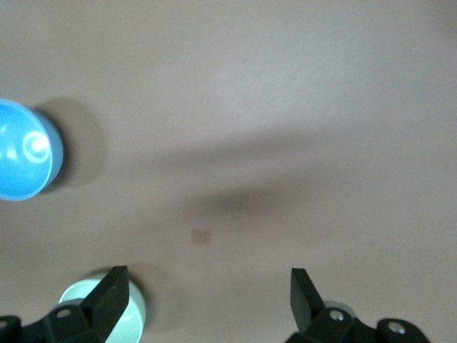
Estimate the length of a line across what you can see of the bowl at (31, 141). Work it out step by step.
Real size ≈ 11.5 cm
Edges: (31, 109), (31, 196)
Size in the image = 196 - 109 = 87 px
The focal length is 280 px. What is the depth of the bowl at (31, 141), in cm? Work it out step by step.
Depth = focal length × real size / size in the image = 280 × 11.5 / 87 = 37.0 cm
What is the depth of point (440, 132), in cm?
36.0
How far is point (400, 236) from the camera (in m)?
0.392
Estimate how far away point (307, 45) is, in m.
0.356
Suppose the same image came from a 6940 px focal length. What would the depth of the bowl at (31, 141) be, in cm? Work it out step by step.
Depth = focal length × real size / size in the image = 6940 × 11.5 / 87 = 917.4 cm
